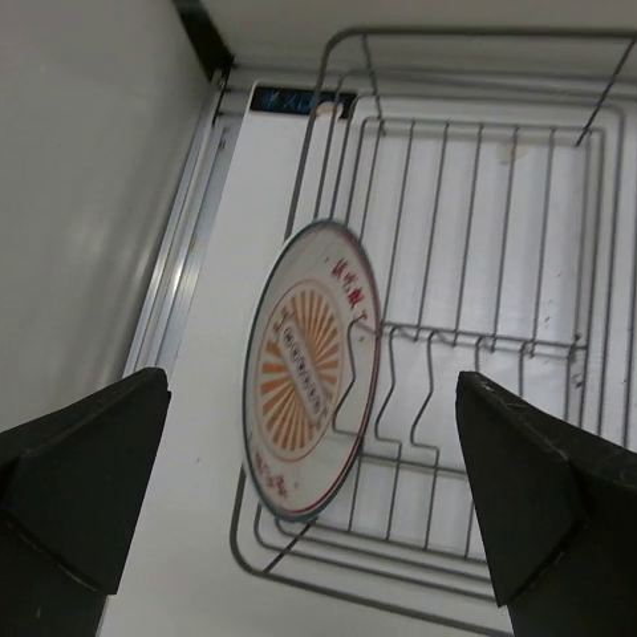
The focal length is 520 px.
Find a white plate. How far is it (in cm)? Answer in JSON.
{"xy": [312, 354], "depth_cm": 36.8}
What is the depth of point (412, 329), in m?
0.451
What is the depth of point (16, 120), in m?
0.355
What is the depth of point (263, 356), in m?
0.310
